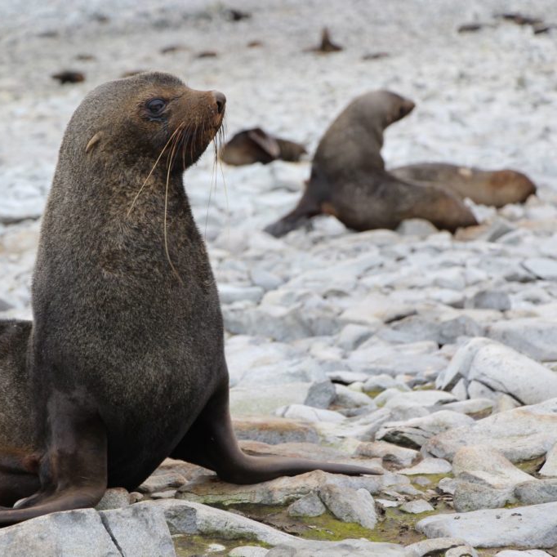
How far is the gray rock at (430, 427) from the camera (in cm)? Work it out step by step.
Edge pixels: (376, 439), (471, 417)
Physical size ≈ 35.6 cm
Size in the image = √((471 − 376)² + (439 − 417)²) = 98 px
Focal length ≈ 2210 px
Depth = focal length × physical size ÷ size in the image = 2210 × 35.6 ÷ 98 = 802.8 cm
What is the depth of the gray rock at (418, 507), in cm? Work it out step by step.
Edge pixels: (399, 509), (431, 504)
Physical size ≈ 10.0 cm
Size in the image = √((431 − 399)² + (509 − 504)²) = 32 px
Depth = focal length × physical size ÷ size in the image = 2210 × 10.0 ÷ 32 = 690.6 cm
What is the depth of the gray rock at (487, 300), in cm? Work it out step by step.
Edge pixels: (466, 299), (510, 303)
Physical size ≈ 24.3 cm
Size in the image = √((510 − 466)² + (303 − 299)²) = 44 px
Depth = focal length × physical size ÷ size in the image = 2210 × 24.3 ÷ 44 = 1220.5 cm
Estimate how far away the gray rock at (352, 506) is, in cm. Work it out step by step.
Edge pixels: (318, 495), (378, 513)
Physical size ≈ 18.9 cm
Size in the image = √((378 − 318)² + (513 − 495)²) = 63 px
Depth = focal length × physical size ÷ size in the image = 2210 × 18.9 ÷ 63 = 663.0 cm
